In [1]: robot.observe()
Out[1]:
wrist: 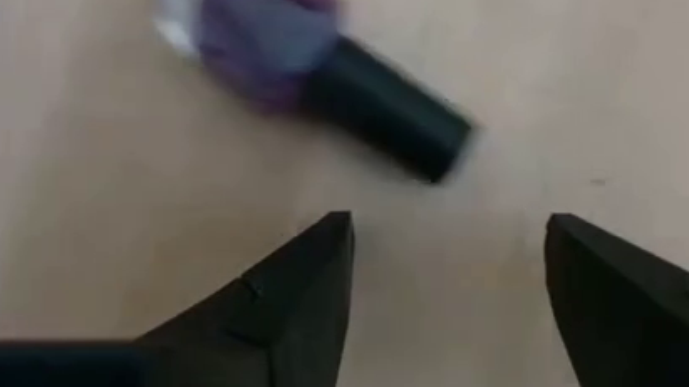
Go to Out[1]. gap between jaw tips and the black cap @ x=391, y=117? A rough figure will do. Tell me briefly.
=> It measures 3 cm.
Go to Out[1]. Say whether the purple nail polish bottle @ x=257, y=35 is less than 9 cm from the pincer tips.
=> Yep.
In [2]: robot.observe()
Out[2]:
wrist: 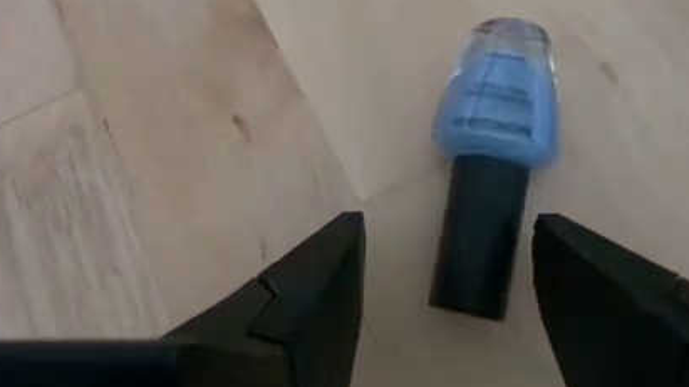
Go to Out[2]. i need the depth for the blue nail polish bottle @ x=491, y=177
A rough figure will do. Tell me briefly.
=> 10 cm or so.
